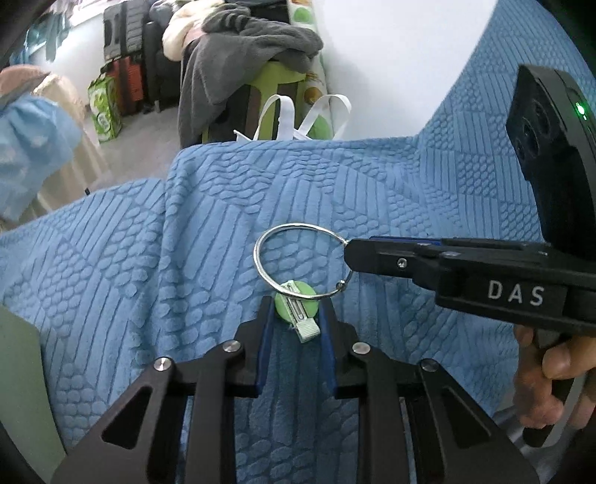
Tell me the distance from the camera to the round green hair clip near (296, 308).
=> 122 millimetres.
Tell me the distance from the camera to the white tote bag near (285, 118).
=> 325 millimetres.
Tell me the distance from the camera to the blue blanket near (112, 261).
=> 123 millimetres.
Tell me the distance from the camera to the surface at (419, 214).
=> 220 millimetres.
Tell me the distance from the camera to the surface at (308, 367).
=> 113 millimetres.
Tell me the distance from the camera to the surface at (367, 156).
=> 263 millimetres.
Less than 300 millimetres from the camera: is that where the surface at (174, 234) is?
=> Yes.
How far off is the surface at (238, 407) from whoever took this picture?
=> 92 millimetres.
